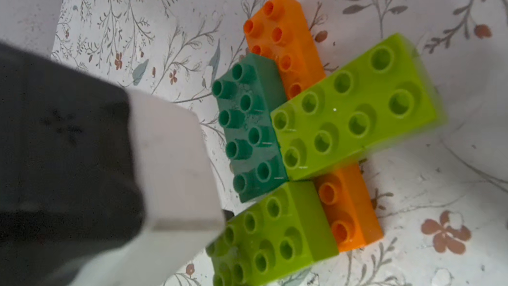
Tell me how long the lime green brick at x=375, y=102 is, end to end. Answer in millimetres. Just the number.
63
How wide does the hand have to open to take the lime green brick at x=375, y=102, in millimetres? Just the number.
32
How far off is the orange brick at x=342, y=188 from whoever took this picture, in millimetres? Just the number.
142
I'm wondering how far the orange brick at x=342, y=188 is from the lime green brick at x=375, y=102. Answer in millimetres. Just the number.
40
